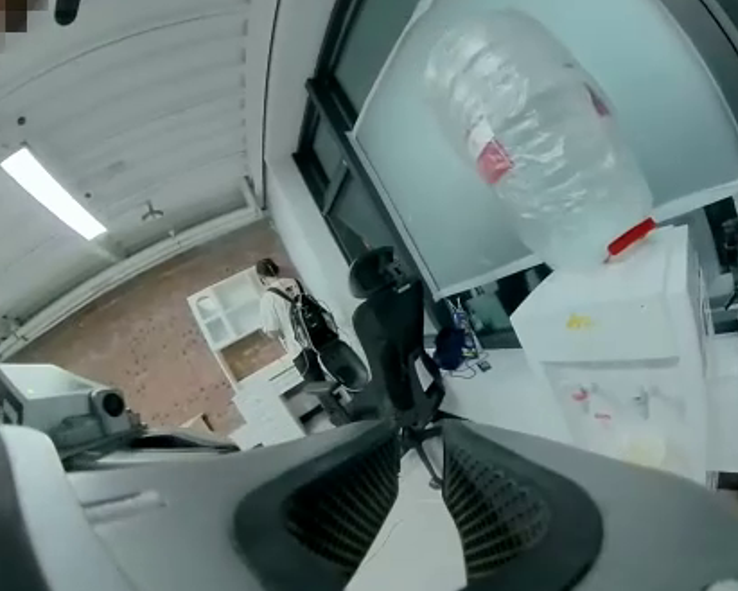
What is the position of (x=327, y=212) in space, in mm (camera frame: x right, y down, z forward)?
(-404, -780, 2545)

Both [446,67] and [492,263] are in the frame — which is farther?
[492,263]

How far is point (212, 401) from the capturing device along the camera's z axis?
9.929ft

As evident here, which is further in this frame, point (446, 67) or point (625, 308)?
point (446, 67)

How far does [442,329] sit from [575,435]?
1074 mm

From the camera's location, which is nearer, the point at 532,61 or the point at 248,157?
the point at 532,61

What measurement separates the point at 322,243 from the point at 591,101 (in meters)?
2.461

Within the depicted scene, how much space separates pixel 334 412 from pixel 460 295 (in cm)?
97.6

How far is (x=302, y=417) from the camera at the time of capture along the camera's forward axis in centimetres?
306.8

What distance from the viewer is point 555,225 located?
0.337m

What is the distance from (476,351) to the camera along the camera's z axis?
1.396 metres

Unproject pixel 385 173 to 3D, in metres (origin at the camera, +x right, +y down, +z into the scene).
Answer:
(0.084, -0.756, 1.599)

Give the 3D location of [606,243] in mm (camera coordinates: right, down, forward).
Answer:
(337, -76, 296)

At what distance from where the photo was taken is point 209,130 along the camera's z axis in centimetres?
204.6

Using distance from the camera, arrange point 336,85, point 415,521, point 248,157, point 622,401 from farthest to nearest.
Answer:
1. point 248,157
2. point 336,85
3. point 415,521
4. point 622,401

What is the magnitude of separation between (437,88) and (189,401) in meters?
3.775

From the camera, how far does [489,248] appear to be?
117.9 centimetres

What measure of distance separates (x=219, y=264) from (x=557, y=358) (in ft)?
12.036

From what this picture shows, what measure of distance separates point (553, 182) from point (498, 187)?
10.6 centimetres

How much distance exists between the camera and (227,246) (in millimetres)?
3347

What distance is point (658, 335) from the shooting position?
0.732 feet

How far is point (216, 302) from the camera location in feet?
9.886

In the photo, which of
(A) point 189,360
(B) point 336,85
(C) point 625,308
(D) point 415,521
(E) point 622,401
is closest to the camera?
(C) point 625,308
